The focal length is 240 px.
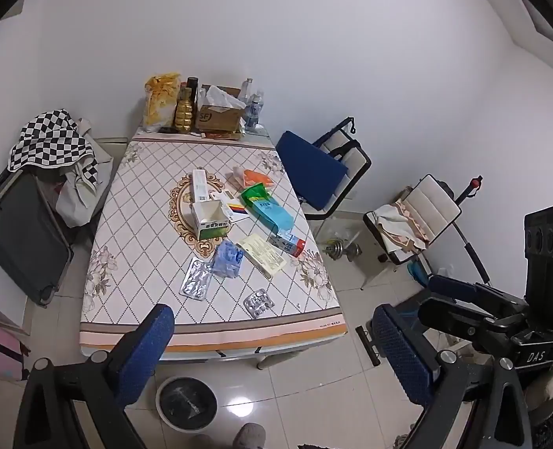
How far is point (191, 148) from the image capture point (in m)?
0.849

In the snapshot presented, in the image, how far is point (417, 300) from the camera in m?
1.362

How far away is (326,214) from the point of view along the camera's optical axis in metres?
1.281

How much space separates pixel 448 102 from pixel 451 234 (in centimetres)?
102.3

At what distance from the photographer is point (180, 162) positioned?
776mm

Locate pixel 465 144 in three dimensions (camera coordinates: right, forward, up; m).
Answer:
(1.531, 1.434, 0.667)

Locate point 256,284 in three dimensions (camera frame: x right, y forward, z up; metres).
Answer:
(-0.047, 0.558, -0.142)

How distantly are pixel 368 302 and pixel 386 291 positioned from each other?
22.3 cm

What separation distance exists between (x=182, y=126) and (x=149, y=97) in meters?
0.189

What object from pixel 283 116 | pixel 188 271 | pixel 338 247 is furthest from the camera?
pixel 338 247

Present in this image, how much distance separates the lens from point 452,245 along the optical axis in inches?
61.94

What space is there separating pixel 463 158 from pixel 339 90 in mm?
1298

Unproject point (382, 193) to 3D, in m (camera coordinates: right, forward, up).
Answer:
(0.843, 1.781, 0.253)

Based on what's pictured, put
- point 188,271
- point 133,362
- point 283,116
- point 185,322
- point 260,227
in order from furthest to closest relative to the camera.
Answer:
point 283,116 → point 260,227 → point 188,271 → point 185,322 → point 133,362

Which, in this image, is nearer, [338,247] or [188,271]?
[188,271]

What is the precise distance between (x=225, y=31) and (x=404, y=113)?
1.109 metres

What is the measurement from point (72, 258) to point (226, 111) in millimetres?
1130

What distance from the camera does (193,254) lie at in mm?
559

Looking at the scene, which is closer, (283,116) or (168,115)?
(168,115)

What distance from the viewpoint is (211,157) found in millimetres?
848

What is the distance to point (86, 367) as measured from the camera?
5.6cm

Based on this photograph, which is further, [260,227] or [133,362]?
[260,227]

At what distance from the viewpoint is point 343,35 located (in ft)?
2.750
